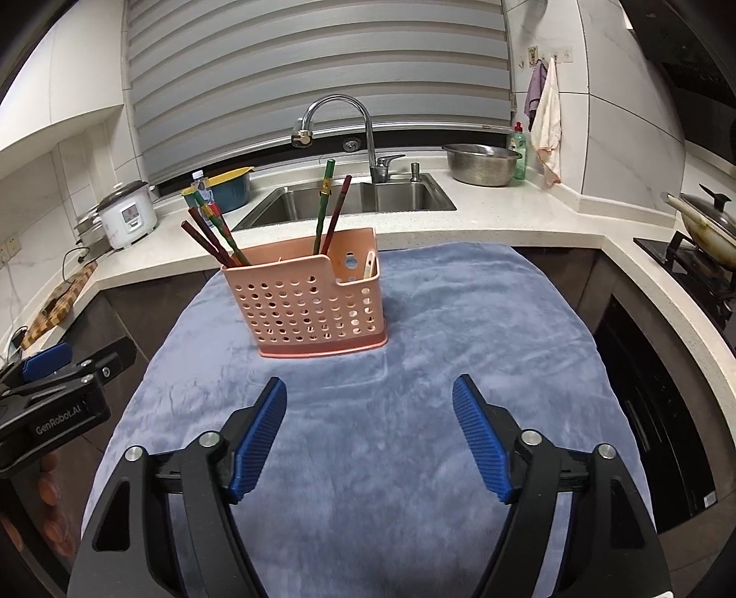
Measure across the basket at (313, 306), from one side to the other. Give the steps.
Actual span ≈ 15.6 cm
Opposite edges: (296, 239), (314, 356)
Span in pixels = sqrt((314 - 296)^2 + (356 - 239)^2) = 118 px
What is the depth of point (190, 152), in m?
0.941
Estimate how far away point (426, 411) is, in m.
0.287
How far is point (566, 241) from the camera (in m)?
0.535
